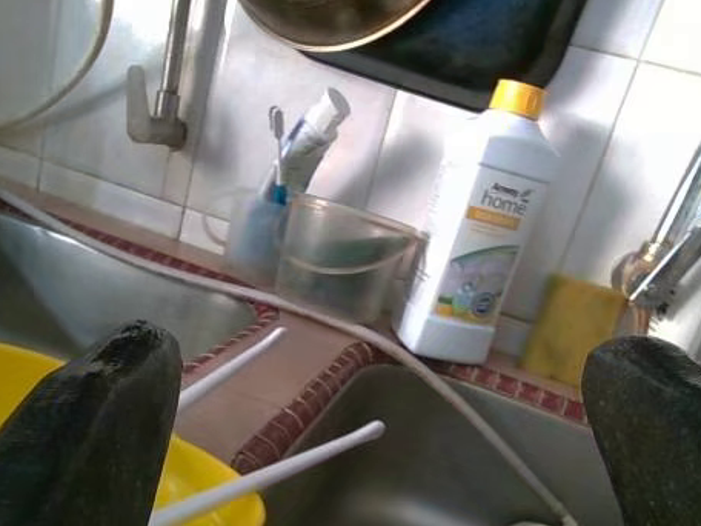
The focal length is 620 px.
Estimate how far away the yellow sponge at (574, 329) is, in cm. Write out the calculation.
Actual size ≈ 9.0 cm
Edges: (557, 379), (590, 284)
Size in pixels = √((590 − 557)² + (379 − 284)²) = 101 px
Distance = focal length × actual size ÷ size in pixels = 620 × 9.0 ÷ 101 = 55.2 cm
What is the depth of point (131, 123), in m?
0.58
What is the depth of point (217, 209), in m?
0.66
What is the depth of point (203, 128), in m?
0.64
